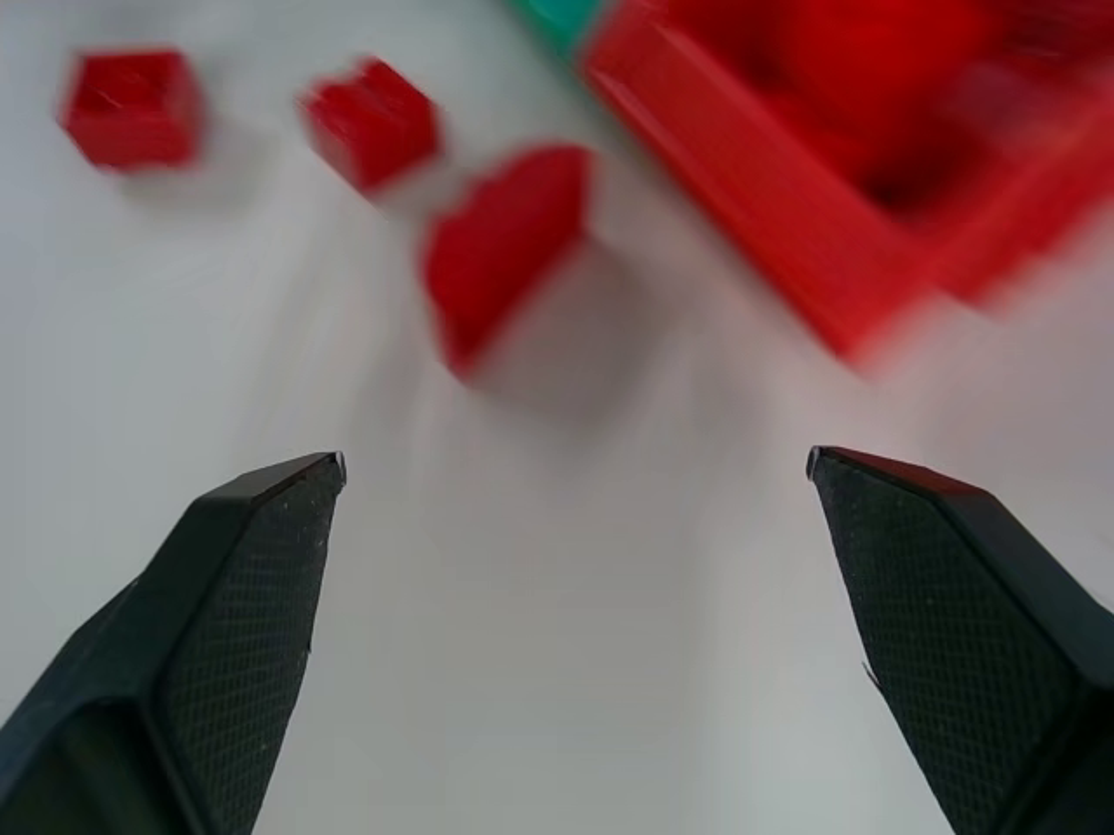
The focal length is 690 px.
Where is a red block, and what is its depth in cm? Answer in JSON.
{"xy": [493, 251], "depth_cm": 17.0}
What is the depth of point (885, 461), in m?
0.09
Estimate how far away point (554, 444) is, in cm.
17.9
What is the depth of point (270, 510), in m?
0.08
